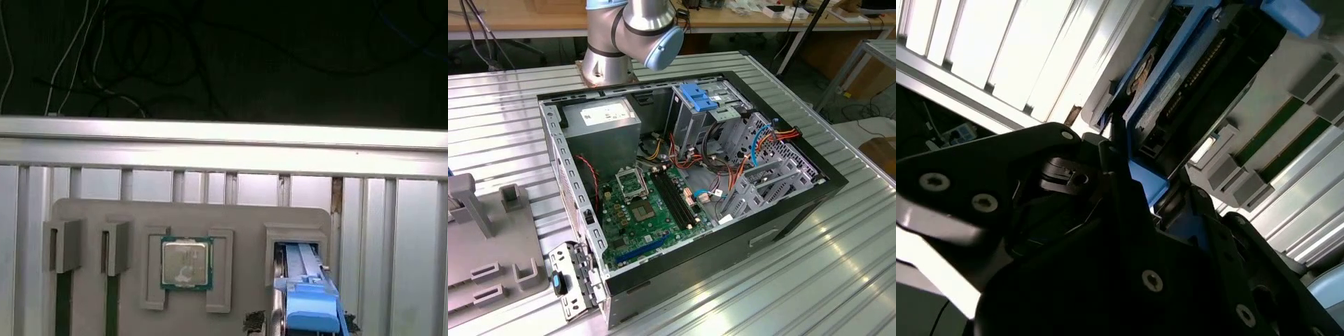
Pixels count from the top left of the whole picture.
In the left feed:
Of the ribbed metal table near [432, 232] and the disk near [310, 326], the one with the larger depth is the ribbed metal table.
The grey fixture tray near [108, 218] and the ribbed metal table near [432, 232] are 24.0 cm apart.
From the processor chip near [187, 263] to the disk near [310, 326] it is 15.3 cm.
